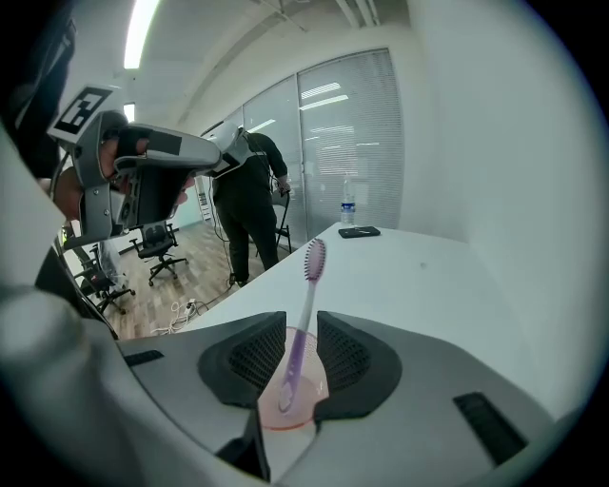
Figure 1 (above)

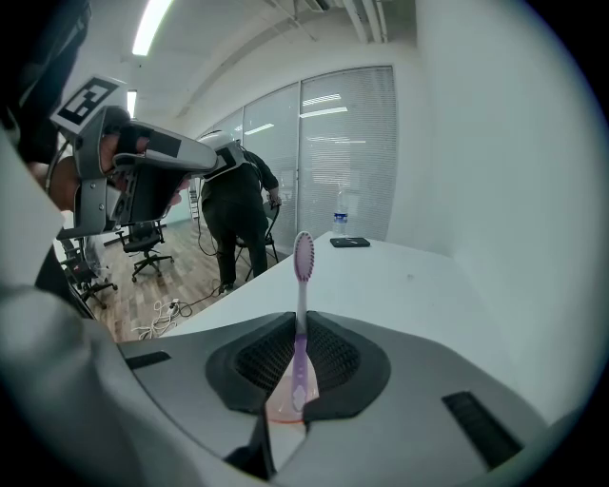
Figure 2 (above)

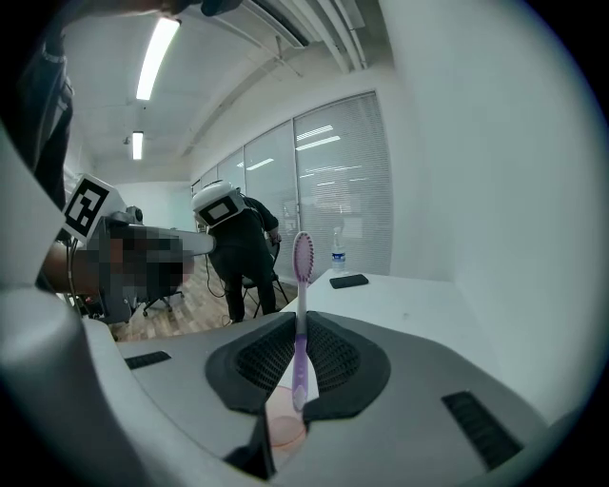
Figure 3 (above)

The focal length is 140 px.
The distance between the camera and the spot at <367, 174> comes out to 1.29m.
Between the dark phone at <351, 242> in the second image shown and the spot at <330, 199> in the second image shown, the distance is 1.11m.
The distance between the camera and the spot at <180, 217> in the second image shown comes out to 3.72m.
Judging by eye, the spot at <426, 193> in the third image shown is 0.99m from the camera.
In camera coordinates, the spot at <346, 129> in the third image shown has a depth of 1.27m.
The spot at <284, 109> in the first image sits 1.42m from the camera.
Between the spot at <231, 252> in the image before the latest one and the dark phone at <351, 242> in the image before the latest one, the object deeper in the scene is the spot at <231, 252> in the image before the latest one.
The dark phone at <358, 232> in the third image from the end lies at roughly 0.52m from the camera.
